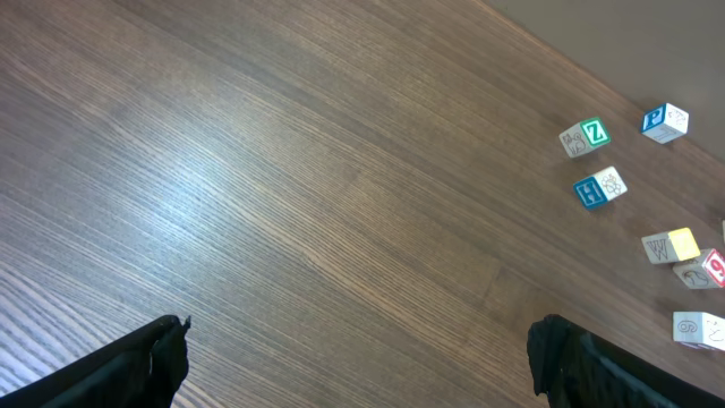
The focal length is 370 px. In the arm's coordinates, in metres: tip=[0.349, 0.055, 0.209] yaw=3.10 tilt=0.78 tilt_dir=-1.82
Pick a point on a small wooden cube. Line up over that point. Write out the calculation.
Small wooden cube: at (671, 247)
Going straight down, the gripper lands at: (307, 325)
Gap right in the picture ≈ 0.360 m
Gap up in the picture ≈ 0.075 m
Picture right, in the arm's axes = (cos(yaw), sin(yaw)) = (cos(3.10), sin(3.10)) = (-0.999, 0.042)
Picture up, in the arm's axes = (-sin(yaw), cos(yaw)) = (-0.042, -0.999)
Move = gap right × picture right + gap up × picture up = 0.360 × (-0.999, 0.042) + 0.075 × (-0.042, -0.999) = (-0.363, -0.060) m
New position = tip + move = (0.349, 0.055) + (-0.363, -0.060) = (-0.014, -0.005) m
Distance to move = √((-0.363)² + (-0.060)²) = 0.368 m
Already lined up (within 0.02 m)? 0.368 ≥ 0.02, so no
